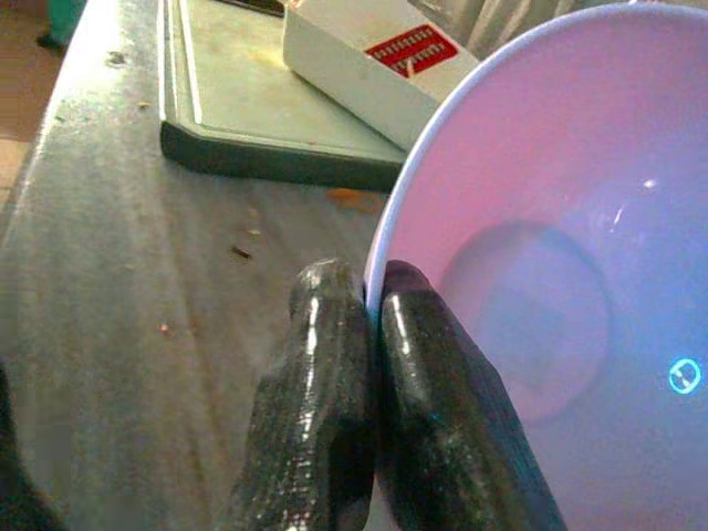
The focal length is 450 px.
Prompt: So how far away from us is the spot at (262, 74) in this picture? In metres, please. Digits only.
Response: 0.382

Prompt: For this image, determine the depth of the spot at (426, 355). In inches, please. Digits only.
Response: 2.5

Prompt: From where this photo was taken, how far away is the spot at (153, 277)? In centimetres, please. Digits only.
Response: 20.1

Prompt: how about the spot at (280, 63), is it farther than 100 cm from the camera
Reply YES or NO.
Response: NO

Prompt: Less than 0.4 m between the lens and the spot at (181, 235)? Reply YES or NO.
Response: YES

